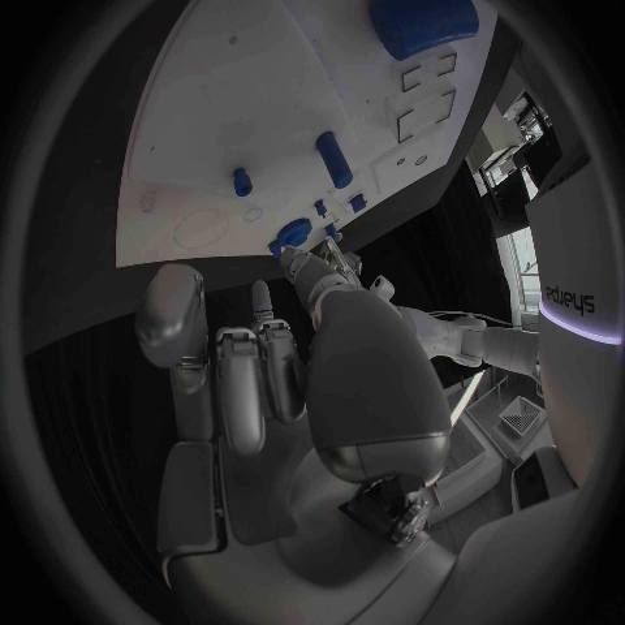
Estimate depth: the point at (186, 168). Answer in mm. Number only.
82
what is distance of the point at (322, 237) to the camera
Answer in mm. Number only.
392
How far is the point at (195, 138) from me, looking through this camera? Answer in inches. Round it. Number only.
3
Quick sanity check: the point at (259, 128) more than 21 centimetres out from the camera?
no
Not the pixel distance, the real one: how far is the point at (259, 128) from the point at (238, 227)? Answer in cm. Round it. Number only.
13
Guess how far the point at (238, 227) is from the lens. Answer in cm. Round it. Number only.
20
